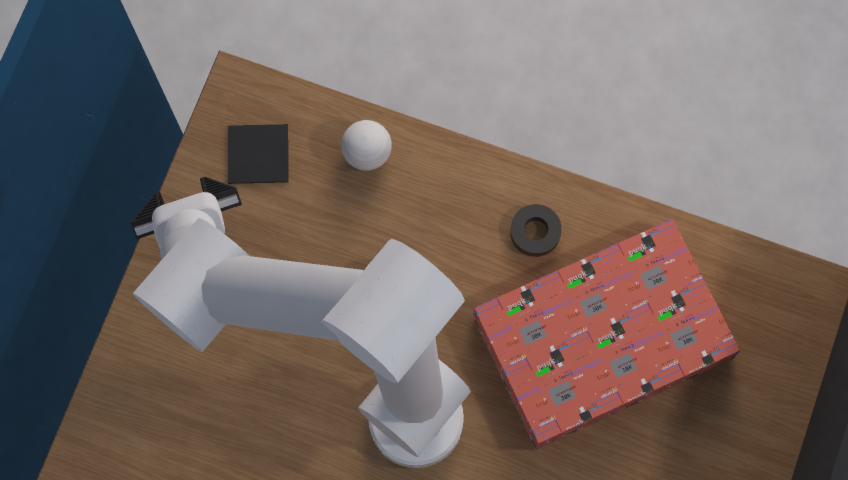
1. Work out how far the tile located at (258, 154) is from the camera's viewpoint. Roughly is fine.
2.2 m
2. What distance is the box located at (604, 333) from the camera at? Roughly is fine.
2.1 m
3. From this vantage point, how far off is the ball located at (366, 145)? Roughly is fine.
2.2 m
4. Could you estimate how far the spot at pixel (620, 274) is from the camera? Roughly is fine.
2.1 m
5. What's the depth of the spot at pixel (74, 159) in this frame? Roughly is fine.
2.3 m
